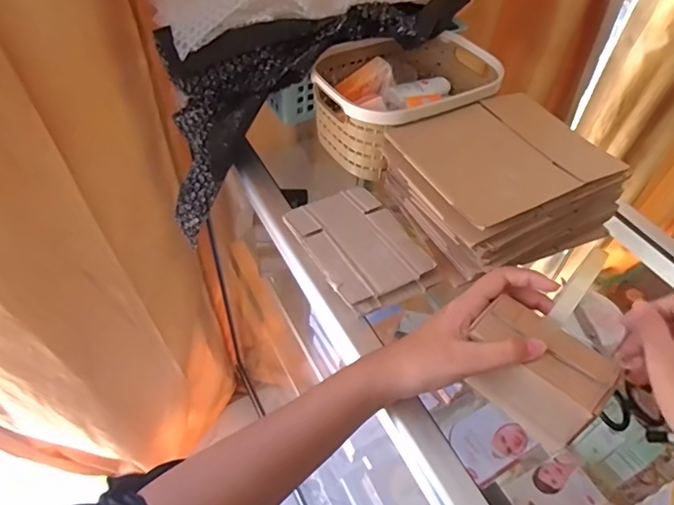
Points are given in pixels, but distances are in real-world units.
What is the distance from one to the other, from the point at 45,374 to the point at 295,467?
24.85 inches

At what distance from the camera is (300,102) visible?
0.63m

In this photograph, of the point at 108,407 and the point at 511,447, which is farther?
the point at 108,407

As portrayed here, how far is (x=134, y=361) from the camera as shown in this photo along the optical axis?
1.02 metres

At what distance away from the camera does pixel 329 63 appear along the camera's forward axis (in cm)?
60.7

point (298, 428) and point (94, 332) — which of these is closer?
point (298, 428)

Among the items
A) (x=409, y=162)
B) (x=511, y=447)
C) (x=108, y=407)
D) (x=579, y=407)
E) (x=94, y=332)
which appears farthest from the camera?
(x=108, y=407)

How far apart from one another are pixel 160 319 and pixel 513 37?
88.2 centimetres

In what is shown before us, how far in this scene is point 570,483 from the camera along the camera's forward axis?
536mm

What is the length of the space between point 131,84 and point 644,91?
103.3cm

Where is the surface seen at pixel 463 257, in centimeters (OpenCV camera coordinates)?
(12.5, 0.5, 47.8)

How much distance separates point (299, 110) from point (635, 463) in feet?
1.89

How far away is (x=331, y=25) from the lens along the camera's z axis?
0.58 m

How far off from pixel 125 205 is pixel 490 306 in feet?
2.19

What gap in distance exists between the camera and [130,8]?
0.65 m

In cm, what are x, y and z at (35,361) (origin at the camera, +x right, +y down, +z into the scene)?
(-47.5, 17.2, 80.4)

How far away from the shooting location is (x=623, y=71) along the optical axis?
3.504 feet

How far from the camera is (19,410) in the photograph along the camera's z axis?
929 mm

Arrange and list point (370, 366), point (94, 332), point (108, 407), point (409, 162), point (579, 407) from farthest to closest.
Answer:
point (108, 407) > point (94, 332) > point (409, 162) > point (370, 366) > point (579, 407)

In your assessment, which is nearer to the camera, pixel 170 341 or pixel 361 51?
pixel 361 51

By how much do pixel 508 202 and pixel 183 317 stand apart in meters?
0.84

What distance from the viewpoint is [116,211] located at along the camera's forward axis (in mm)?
832

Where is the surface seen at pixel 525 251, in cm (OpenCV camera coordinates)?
(18.8, -0.1, 48.0)
